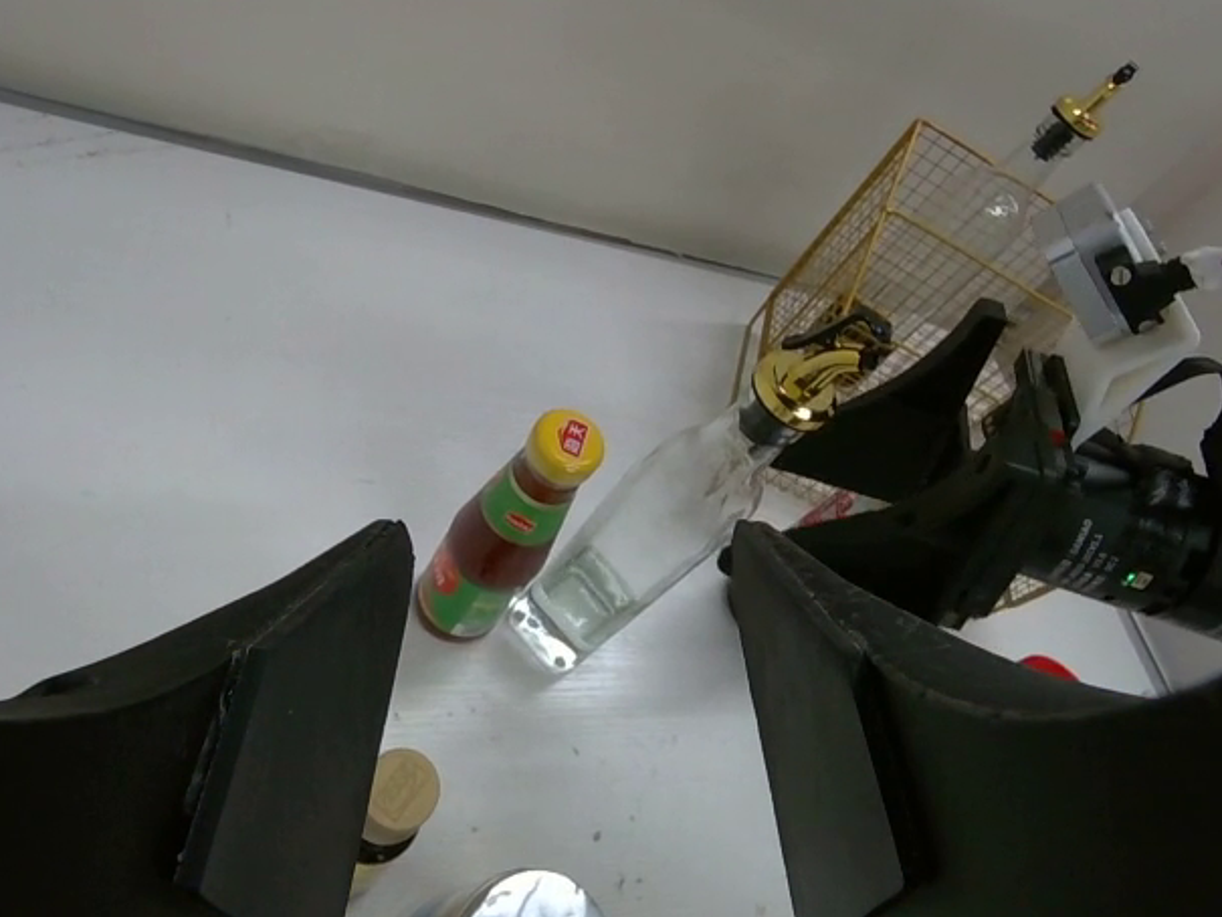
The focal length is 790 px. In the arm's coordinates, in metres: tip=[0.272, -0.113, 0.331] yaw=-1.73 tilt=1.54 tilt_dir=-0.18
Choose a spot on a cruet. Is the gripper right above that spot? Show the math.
Cruet: at (647, 548)
Where the gripper would land: (331, 846)
Error right in the image ≈ 0.107 m
Error up in the image ≈ 0.115 m
Image right, in the arm's axes = (cos(yaw), sin(yaw)) = (cos(-1.73), sin(-1.73)) = (-0.159, -0.987)
Image up, in the arm's axes = (-sin(yaw), cos(yaw)) = (0.987, -0.159)
Move = error right × image right + error up × image up = 0.107 × (-0.159, -0.987) + 0.115 × (0.987, -0.159) = (0.096, -0.124) m
Goal = tip + move = (0.272, -0.113) + (0.096, -0.124) = (0.368, -0.237) m
Length of the move = √(0.096² + (-0.124)²) = 0.157 m
Lined up (within 0.02 m)? 0.157 ≥ 0.02, so no
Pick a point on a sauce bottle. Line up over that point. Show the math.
Sauce bottle: at (510, 530)
Where the gripper would land: (331, 846)
Error right in the image ≈ 0.041 m
Error up in the image ≈ 0.116 m
Image right, in the arm's axes = (cos(yaw), sin(yaw)) = (cos(-1.73), sin(-1.73)) = (-0.159, -0.987)
Image up, in the arm's axes = (-sin(yaw), cos(yaw)) = (0.987, -0.159)
Move = error right × image right + error up × image up = 0.041 × (-0.159, -0.987) + 0.116 × (0.987, -0.159) = (0.108, -0.059) m
Goal = tip + move = (0.272, -0.113) + (0.108, -0.059) = (0.380, -0.172) m
Length of the move = √(0.108² + (-0.059)²) = 0.123 m
Lined up before moving (within 0.02 m)? 0.123 ≥ 0.02, so no
